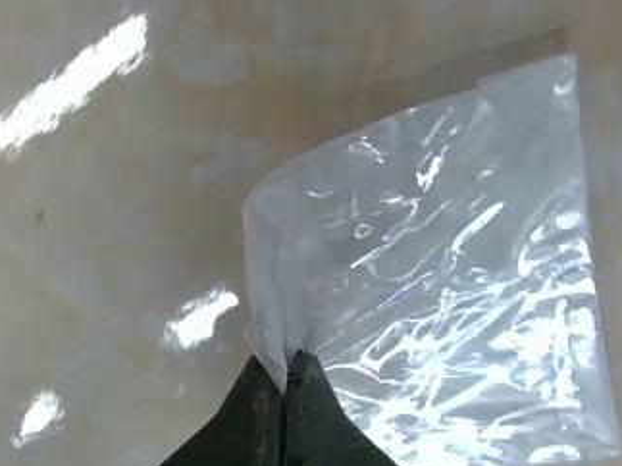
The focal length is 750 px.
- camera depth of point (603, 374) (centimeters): 16.3
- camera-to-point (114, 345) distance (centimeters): 15.3
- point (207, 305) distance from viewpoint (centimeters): 15.0
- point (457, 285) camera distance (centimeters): 14.9
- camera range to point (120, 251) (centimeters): 14.2
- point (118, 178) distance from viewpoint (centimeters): 13.5
